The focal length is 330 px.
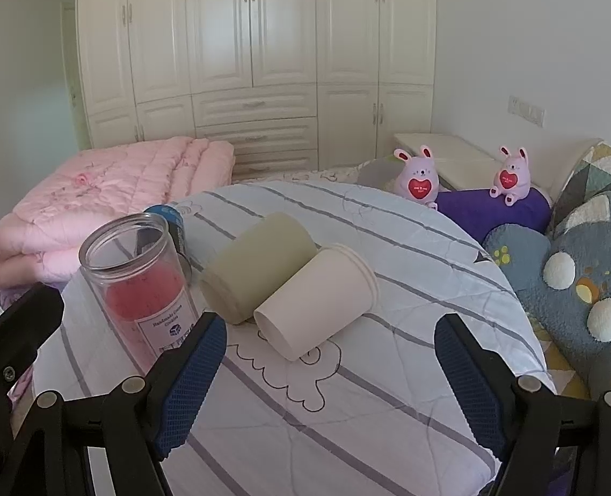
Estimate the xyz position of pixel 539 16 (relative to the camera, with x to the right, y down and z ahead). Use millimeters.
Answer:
(929, -930, 829)

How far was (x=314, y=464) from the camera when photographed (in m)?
0.189

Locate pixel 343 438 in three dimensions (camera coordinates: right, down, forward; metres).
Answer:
(0.024, 0.135, 0.205)

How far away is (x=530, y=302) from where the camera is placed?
2.212 ft

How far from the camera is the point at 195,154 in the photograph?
141.7 centimetres

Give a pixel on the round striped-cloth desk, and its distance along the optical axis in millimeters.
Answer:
(335, 427), 213 millimeters

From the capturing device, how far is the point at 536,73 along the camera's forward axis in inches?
38.22

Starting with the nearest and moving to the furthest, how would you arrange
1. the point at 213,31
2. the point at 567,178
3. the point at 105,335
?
the point at 105,335 < the point at 567,178 < the point at 213,31

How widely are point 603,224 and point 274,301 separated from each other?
29.73 inches

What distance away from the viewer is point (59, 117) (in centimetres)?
257.0

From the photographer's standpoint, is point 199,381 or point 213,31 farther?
point 213,31

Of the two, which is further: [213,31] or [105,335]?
[213,31]

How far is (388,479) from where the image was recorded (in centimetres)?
17.4

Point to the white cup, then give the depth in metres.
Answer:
(315, 302), 0.255 metres

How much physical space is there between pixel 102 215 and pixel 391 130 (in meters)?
1.810

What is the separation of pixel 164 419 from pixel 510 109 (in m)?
1.625

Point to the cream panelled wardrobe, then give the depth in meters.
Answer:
(255, 9), 1.574 meters

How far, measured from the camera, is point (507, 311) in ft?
0.951

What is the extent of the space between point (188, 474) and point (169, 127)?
2111mm

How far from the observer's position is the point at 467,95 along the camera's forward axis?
5.039ft
